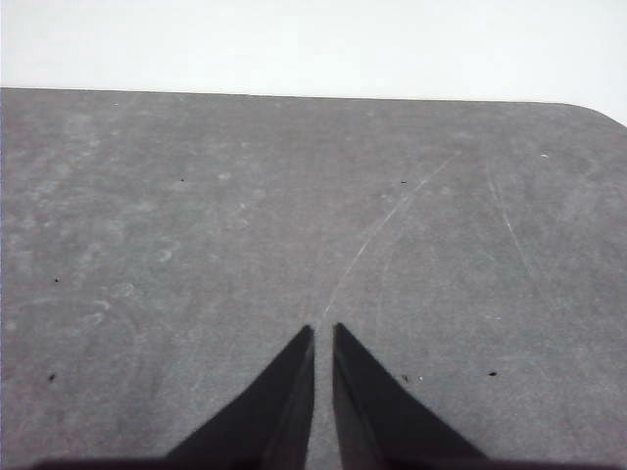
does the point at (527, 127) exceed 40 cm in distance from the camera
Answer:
yes
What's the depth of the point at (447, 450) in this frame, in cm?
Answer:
Roughly 6.8 cm.
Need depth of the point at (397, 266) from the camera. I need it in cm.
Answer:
It's about 34.4 cm away.
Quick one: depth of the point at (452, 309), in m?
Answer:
It's about 0.308 m away.
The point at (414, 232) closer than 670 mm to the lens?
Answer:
yes
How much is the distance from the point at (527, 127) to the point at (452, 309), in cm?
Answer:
Best guess: 43.3 cm.
